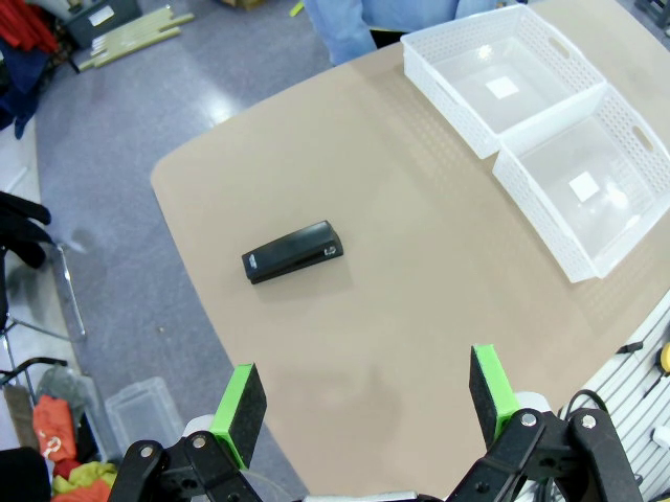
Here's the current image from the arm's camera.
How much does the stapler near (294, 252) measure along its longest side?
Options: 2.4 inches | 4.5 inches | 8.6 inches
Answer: 4.5 inches
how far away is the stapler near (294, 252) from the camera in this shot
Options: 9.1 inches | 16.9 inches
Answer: 16.9 inches
